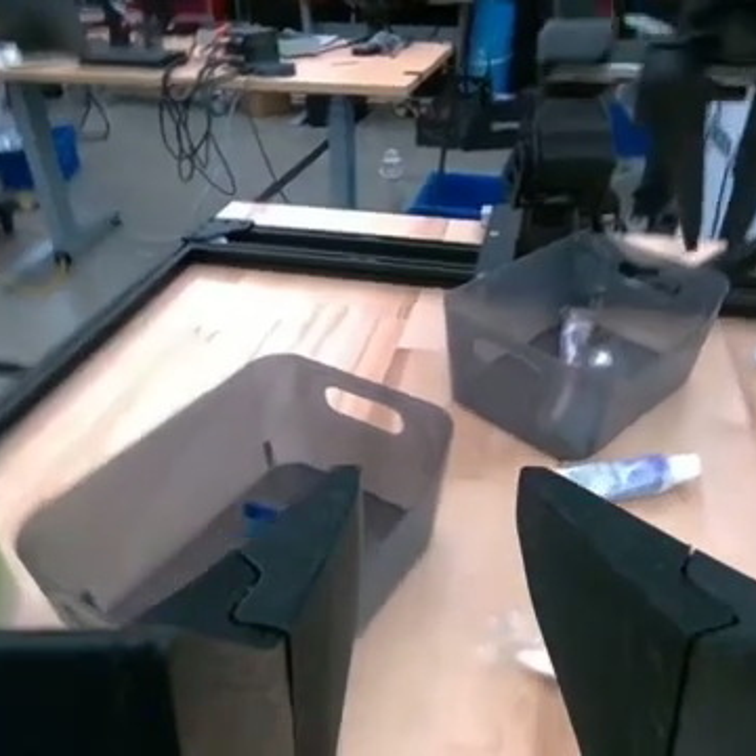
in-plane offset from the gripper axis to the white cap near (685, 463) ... Right: 0.184 meters; down: 0.140 meters.
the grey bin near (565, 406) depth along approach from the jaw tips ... 0.315 meters.
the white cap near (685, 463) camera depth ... 0.434 meters.
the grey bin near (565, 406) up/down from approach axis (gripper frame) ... Down: 0.109 meters.
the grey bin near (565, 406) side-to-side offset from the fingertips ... Right: 0.109 meters.
